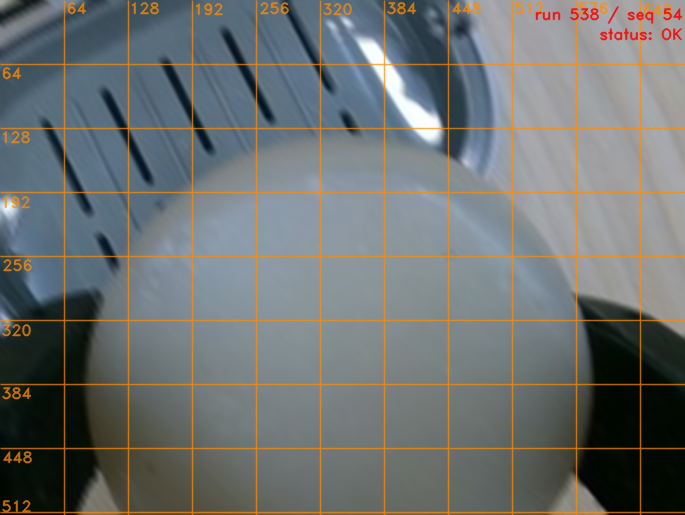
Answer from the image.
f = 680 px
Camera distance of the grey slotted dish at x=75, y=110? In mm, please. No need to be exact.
about 167 millimeters

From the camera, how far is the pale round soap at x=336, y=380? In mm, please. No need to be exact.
about 78 millimeters

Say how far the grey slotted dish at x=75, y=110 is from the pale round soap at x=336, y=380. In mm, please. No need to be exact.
about 123 millimeters

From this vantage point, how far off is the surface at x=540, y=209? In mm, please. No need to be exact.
about 226 millimeters

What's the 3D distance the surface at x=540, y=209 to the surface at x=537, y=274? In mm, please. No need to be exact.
about 150 millimeters

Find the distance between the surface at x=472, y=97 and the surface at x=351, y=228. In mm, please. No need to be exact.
about 100 millimeters

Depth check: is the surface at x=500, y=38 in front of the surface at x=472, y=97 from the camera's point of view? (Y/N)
N

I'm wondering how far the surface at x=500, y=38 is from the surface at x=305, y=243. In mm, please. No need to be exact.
about 160 millimeters

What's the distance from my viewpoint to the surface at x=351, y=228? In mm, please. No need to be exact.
about 76 millimeters

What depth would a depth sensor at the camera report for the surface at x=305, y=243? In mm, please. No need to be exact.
about 76 millimeters

